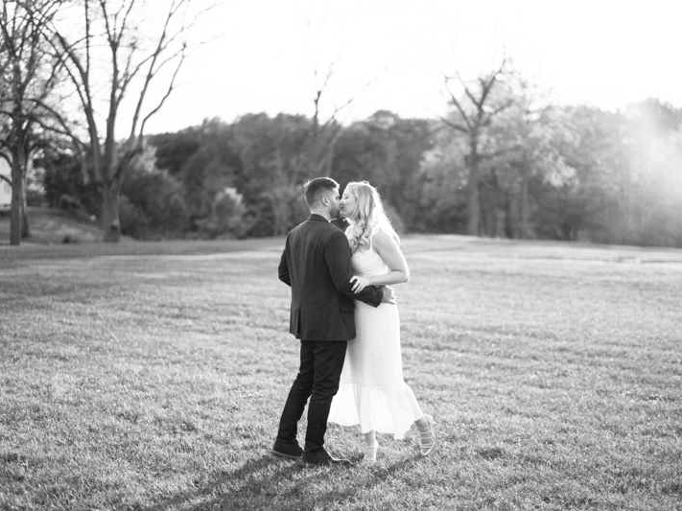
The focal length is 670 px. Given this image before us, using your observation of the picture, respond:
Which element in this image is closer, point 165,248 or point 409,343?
point 409,343

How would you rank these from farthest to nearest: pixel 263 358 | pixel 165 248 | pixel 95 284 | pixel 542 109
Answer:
pixel 542 109, pixel 165 248, pixel 95 284, pixel 263 358

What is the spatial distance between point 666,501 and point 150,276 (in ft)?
47.3

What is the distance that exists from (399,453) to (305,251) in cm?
183

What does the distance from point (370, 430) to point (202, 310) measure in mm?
7955

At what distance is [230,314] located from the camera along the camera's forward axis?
12.4 meters

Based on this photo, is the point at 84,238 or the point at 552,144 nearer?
the point at 84,238

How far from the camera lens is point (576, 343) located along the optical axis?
10.1 m

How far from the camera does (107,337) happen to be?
1000 cm

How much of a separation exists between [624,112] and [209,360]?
53357 mm

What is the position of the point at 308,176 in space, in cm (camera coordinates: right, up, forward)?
(-258, 624, 5356)

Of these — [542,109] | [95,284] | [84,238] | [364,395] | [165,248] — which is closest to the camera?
[364,395]

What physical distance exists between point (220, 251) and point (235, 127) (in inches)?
1537

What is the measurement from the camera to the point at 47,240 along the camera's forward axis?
39195mm

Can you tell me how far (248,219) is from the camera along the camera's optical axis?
54365 millimetres

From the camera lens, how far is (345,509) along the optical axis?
14.4 ft

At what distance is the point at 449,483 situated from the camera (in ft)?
15.8

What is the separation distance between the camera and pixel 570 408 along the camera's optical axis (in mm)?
6767

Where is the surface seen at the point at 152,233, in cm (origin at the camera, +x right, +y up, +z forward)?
(-1454, 170, 5225)

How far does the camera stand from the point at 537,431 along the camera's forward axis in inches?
237

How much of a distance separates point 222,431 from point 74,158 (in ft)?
126

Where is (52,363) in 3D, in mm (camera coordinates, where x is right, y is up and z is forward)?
(-3545, -1331, 8356)

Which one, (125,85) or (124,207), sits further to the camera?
(124,207)
